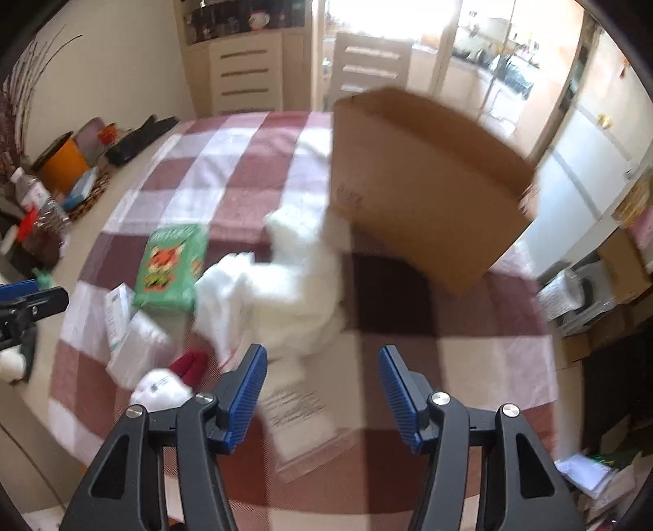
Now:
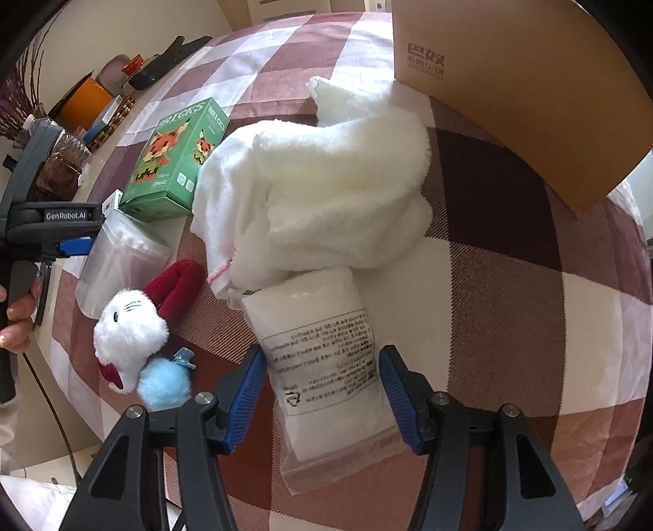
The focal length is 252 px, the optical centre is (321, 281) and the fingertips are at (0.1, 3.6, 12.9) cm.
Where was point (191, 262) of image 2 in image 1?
[201, 353]
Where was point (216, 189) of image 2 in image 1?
[217, 309]
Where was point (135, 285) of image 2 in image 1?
[157, 365]
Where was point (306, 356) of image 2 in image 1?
[282, 402]
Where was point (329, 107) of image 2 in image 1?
[280, 243]
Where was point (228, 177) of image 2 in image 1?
[225, 303]
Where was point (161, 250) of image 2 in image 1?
[170, 340]
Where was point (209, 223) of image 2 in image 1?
[217, 332]
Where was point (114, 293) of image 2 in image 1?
[144, 371]
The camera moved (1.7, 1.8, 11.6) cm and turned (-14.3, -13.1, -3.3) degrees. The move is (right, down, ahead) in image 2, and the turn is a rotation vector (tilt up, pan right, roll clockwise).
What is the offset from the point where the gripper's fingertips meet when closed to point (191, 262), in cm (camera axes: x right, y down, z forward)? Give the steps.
In image 1: (201, 353)
Lens distortion: too large to triangulate
Depth by eye: about 16.1 cm
Right of the camera: about -9.3 cm
Down from the camera: about -1.3 cm
Offset = (right, down, depth) - fingertips = (-9.3, -1.3, 16.1) - (0.1, 3.6, 12.9) = (-9.4, -4.9, 3.2) cm
Is that point where the fingertips would close? no
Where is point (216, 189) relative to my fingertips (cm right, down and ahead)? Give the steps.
In image 1: (217, 309)
Lens distortion: large, but it has little effect on this depth
Without the rotation = (217, 309) rotated by (14.3, 13.1, 3.3) degrees = (280, 242)
Shift in x = 280 - 216 = 64 px
Pixels from centre = 280 - 321 = -41 px
Depth = (focal length * move right - pixels from centre * move ahead) / shift = (252 * 1.7 - (-41) * 11.6) / 64 = (428.4 - (-475.6)) / 64 = 904 / 64 = 14.1 cm
Right of the camera: about -6.7 cm
Down from the camera: about -5.8 cm
Offset = (right, down, depth) - fingertips = (-6.7, -5.8, 14.1) - (0.1, 3.6, 12.9) = (-6.8, -9.4, 1.2) cm
Is that point where the fingertips would close? no
